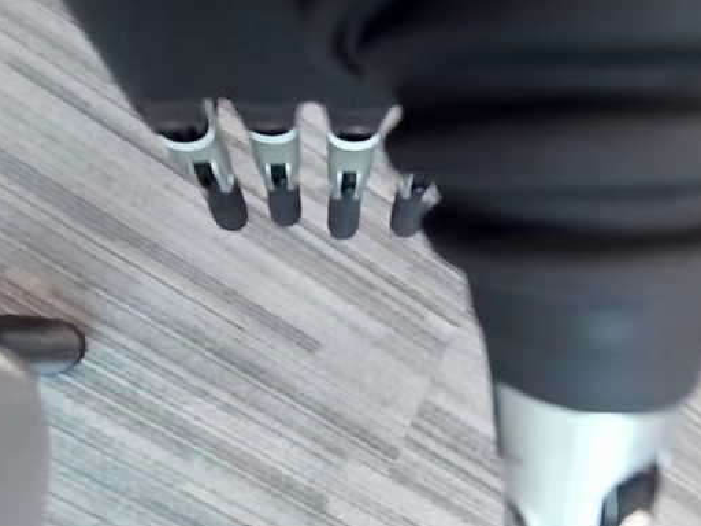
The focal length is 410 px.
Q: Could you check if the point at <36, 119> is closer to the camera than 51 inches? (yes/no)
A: yes
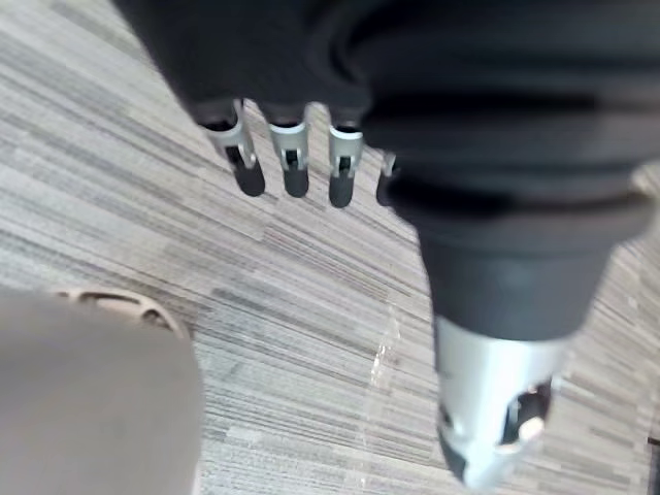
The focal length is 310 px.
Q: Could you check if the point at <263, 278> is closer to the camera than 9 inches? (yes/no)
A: no
